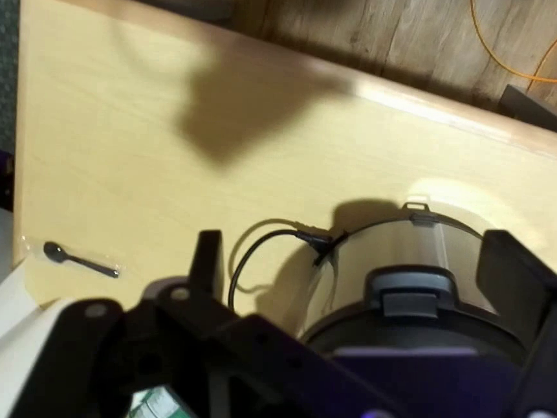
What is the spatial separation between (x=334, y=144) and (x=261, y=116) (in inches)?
4.05

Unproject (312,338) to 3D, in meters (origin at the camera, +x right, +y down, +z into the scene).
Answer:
(0.033, 0.124, 0.459)

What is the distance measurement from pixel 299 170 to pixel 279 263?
0.149 m

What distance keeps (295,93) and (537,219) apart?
1.111ft

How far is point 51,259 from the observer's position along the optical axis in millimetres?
794

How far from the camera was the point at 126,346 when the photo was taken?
10.9 cm

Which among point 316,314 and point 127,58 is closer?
point 316,314

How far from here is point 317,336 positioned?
17.82 inches

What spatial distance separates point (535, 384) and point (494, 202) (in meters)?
0.569

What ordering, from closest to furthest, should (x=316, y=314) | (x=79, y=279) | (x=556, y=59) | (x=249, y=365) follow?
(x=249, y=365) → (x=316, y=314) → (x=79, y=279) → (x=556, y=59)

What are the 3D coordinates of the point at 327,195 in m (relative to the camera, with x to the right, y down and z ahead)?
(0.065, -0.019, 0.641)

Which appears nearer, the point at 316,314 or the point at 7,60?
the point at 316,314

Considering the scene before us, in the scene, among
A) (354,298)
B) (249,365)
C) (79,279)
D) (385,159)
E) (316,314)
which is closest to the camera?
(249,365)

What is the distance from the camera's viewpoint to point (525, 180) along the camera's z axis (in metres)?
0.580

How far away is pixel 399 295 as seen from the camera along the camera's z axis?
414mm

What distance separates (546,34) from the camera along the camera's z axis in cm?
119.3

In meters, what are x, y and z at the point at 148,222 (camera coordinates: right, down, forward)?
(-0.200, 0.020, 0.723)

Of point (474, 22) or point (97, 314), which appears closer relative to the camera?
point (97, 314)

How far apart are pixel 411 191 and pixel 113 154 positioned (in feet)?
1.390

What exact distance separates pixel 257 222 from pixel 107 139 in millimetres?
250

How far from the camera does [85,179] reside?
718 mm

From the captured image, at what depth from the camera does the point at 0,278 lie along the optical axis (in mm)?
1349

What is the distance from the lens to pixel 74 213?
748mm
